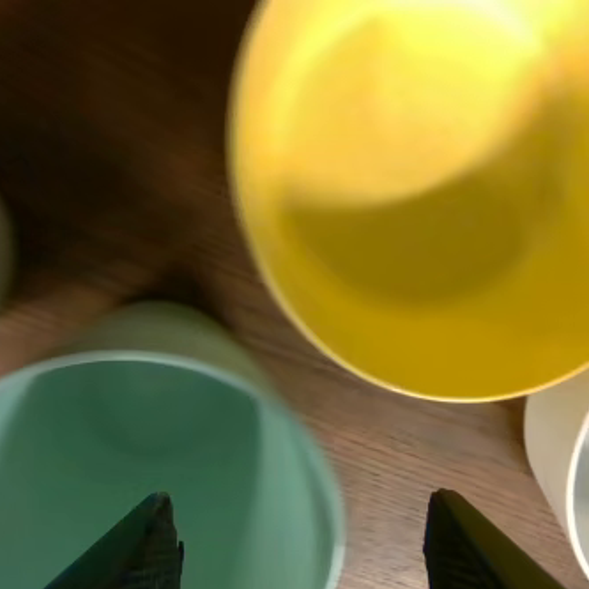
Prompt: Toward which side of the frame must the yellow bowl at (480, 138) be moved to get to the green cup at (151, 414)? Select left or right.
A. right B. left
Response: B. left

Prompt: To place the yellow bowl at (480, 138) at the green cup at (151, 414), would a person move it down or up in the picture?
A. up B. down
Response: B. down

